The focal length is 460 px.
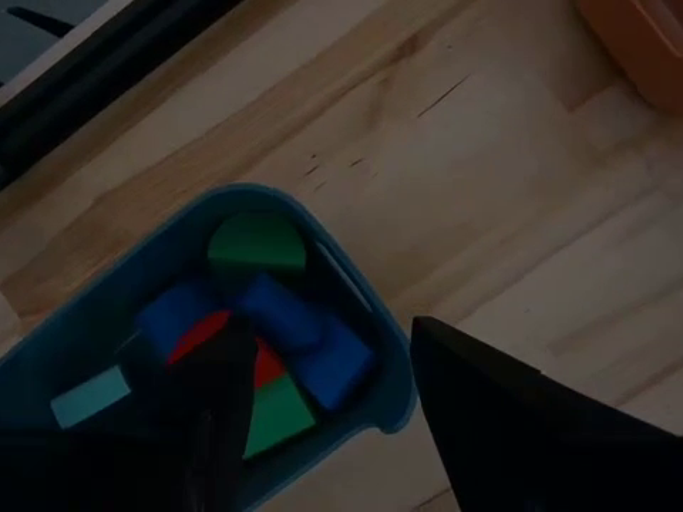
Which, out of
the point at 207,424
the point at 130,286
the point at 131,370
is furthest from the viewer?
the point at 131,370

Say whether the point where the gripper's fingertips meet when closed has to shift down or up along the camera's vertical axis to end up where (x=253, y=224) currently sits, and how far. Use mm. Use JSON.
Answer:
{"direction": "up", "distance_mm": 32}

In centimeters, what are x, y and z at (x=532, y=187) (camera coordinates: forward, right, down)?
(21.3, 8.4, -3.1)

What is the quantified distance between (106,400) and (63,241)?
0.262 feet

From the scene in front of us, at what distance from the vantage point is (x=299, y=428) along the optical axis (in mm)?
184

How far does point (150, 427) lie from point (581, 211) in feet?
0.684

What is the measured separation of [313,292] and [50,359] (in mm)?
110

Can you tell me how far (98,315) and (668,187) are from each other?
0.809ft

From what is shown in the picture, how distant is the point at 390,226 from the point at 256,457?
11.5 centimetres

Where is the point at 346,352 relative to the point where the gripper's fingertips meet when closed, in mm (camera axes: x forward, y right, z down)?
(72, 2, 18)

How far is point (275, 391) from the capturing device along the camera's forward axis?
18.3 centimetres

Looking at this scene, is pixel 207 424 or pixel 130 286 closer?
pixel 207 424

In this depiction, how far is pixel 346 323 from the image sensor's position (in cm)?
18.7

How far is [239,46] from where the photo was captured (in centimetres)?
21.2

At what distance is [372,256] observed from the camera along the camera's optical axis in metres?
0.213

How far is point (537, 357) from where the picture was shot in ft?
0.699

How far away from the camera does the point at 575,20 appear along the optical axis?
21.3 centimetres

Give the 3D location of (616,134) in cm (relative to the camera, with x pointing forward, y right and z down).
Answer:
(21.3, 12.0, -5.3)

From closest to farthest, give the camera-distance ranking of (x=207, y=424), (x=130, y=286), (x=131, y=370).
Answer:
(x=207, y=424)
(x=130, y=286)
(x=131, y=370)

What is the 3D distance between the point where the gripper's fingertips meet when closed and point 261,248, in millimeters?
77

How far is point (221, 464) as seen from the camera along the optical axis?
0.071m

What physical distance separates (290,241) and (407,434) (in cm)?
10.6

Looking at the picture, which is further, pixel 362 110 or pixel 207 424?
pixel 362 110

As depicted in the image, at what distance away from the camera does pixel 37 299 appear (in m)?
0.211

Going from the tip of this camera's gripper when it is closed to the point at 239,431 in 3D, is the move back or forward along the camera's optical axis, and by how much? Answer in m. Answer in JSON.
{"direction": "back", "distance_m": 0.026}

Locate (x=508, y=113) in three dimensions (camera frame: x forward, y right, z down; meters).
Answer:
(0.213, 0.074, -0.064)

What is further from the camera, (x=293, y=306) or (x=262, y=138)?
(x=262, y=138)
